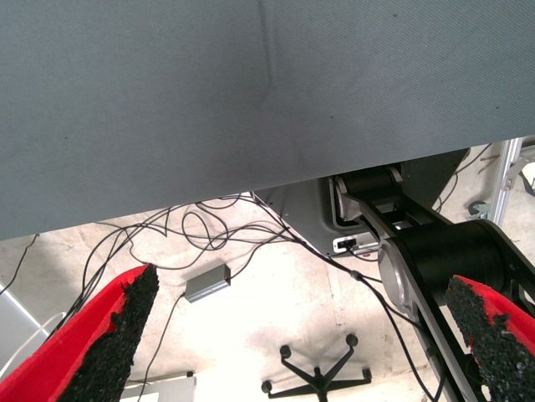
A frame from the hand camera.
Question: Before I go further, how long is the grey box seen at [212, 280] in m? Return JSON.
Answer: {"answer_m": 0.22}

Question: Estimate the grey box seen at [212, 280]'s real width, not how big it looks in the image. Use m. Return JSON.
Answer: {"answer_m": 0.10}

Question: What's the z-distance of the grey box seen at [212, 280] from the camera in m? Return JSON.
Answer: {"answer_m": 1.42}

